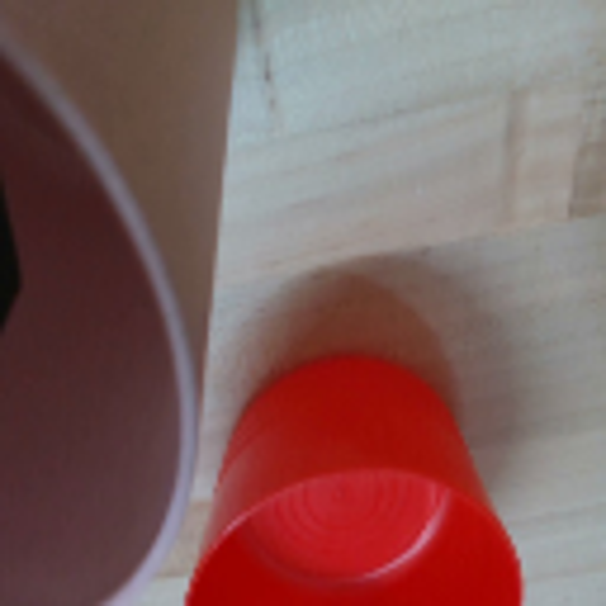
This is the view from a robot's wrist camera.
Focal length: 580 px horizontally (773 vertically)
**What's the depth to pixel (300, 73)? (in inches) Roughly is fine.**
6

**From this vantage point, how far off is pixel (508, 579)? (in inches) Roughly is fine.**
8

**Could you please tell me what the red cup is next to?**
A larger, dull pinkish round container

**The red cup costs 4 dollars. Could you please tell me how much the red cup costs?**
4 dollars

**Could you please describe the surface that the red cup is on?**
It is on a pale wooden surface with visible grain.

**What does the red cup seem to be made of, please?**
Plastic

